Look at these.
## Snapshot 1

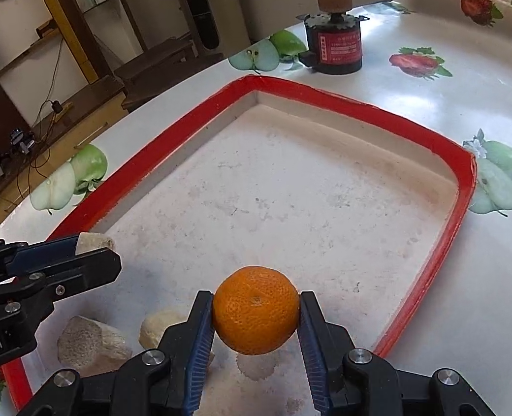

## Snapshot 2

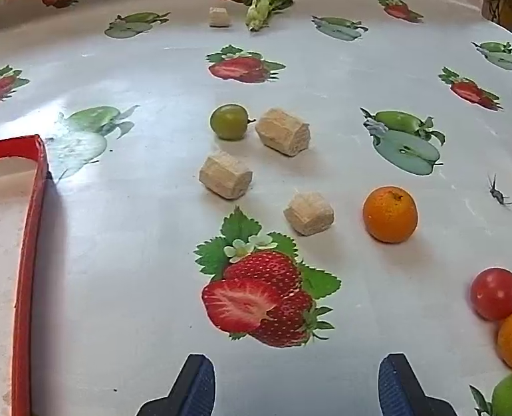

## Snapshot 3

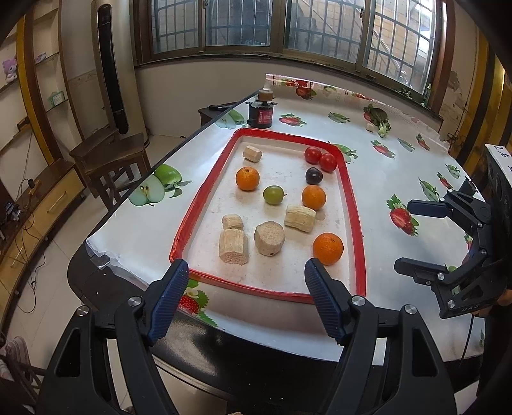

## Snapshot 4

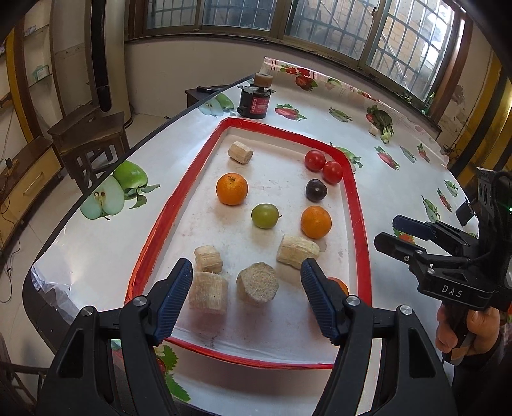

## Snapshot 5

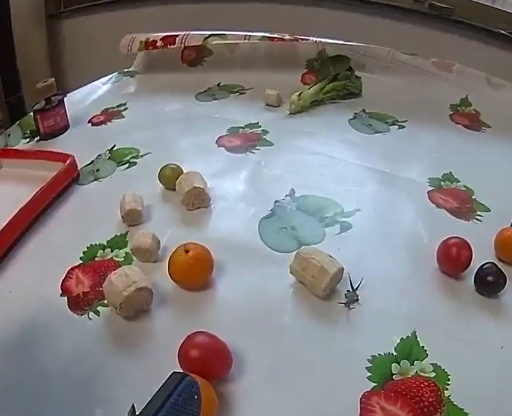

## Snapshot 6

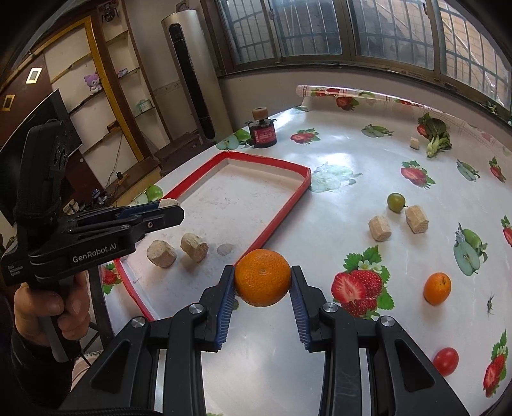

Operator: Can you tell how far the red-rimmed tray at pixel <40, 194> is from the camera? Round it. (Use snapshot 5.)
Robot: 36 cm
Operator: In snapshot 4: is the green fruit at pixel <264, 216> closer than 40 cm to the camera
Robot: yes
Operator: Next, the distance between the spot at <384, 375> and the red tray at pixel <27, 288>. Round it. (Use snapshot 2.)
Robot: 17 cm
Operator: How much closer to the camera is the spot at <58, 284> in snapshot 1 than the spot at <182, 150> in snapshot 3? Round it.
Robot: 21 cm
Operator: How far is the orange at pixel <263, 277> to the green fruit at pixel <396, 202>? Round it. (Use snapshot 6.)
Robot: 22 cm
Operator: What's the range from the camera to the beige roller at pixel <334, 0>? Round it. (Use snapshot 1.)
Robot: 23 cm
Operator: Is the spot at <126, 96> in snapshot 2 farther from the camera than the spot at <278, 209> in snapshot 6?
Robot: yes
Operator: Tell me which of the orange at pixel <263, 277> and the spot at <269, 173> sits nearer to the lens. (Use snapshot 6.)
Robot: the orange at pixel <263, 277>
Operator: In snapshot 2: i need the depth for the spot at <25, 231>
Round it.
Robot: 20 cm
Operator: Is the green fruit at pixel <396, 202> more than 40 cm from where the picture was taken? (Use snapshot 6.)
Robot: no
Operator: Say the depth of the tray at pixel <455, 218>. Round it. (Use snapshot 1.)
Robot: 14 cm
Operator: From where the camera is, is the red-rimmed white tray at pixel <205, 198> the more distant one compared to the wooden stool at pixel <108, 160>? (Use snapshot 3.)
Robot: no
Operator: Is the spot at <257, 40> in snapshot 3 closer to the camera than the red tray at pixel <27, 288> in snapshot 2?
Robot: no
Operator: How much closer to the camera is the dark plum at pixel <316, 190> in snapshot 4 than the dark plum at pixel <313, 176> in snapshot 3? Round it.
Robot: 6 cm
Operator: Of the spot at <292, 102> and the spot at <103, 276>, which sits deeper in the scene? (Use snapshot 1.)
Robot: the spot at <292, 102>
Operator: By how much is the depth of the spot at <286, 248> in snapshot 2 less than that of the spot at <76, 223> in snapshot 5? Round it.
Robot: 13 cm
